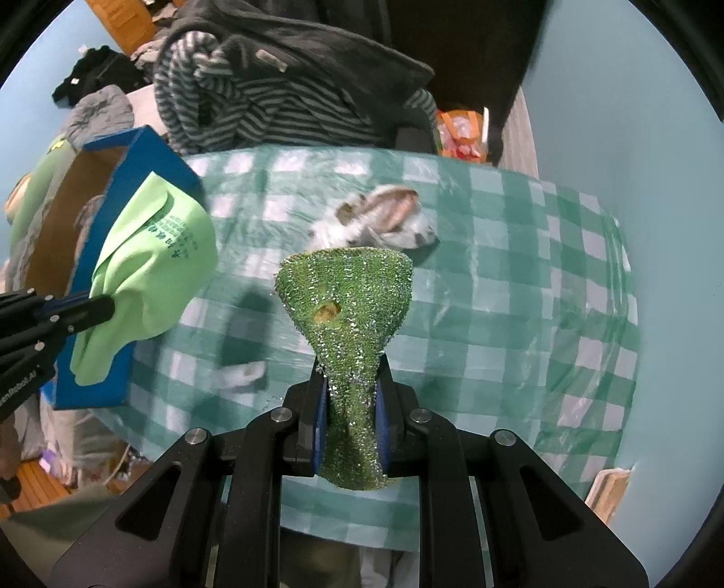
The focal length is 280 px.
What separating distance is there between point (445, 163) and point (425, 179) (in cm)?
3.1

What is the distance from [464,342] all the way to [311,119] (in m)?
0.45

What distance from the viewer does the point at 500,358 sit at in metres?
0.20

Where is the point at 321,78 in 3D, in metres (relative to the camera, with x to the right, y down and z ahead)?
(-0.048, -0.351, 0.357)

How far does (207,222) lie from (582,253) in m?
0.34

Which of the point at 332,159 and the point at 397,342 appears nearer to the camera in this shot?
the point at 397,342

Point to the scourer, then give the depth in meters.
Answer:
[349, 312], 0.105 meters

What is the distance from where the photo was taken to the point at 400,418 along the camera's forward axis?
0.252 ft

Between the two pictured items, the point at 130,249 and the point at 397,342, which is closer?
the point at 130,249

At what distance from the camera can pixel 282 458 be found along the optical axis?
65mm

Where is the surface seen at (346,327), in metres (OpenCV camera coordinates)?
(-0.001, 0.013, 0.103)

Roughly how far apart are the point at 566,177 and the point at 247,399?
641 millimetres

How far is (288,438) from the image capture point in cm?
7.1

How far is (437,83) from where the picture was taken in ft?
2.38

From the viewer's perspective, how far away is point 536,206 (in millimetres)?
231

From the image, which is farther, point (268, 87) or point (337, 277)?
point (268, 87)

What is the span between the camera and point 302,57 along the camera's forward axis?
0.984 ft

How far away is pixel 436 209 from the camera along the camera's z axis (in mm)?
244
